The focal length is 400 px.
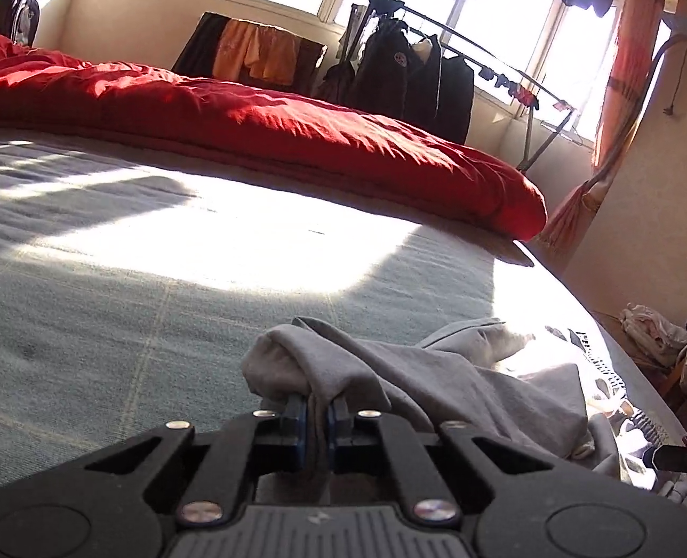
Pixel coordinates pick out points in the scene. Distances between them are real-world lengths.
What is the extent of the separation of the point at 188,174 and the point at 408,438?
62.3 centimetres

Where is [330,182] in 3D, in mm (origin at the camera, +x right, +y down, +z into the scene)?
(-24, -199, 802)

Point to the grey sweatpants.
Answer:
(376,369)

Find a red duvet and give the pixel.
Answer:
(216, 118)

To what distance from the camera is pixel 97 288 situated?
11.35 inches

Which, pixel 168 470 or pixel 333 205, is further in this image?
pixel 333 205

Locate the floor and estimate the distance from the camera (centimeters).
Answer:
(621, 333), 120.5 centimeters

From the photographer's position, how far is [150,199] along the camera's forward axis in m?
0.477

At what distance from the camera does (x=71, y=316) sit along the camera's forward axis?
248 millimetres

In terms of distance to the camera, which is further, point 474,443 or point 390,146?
point 390,146

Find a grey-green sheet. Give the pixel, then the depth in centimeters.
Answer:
(56, 262), 29.3 centimeters

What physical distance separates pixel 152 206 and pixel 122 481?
472 millimetres

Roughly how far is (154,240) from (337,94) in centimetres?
169.6

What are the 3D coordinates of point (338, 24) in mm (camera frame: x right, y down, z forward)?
(-3, -1578, 2100)

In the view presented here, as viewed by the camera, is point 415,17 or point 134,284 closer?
point 134,284

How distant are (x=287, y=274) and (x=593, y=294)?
1844mm

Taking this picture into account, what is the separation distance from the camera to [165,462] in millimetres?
68

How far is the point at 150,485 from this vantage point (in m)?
0.058

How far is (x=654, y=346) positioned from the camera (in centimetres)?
107.4

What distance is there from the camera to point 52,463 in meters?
0.151

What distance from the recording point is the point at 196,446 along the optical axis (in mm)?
85
